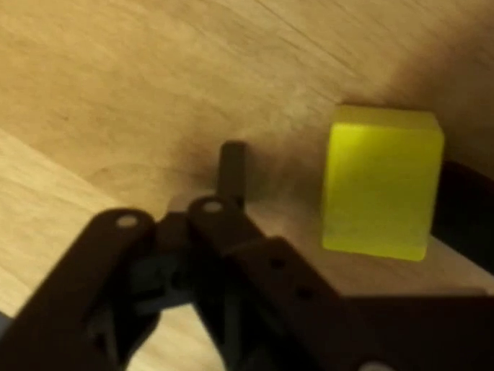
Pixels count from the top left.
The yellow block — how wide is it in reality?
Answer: About 0.029 m.
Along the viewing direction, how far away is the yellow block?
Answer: About 0.137 m.
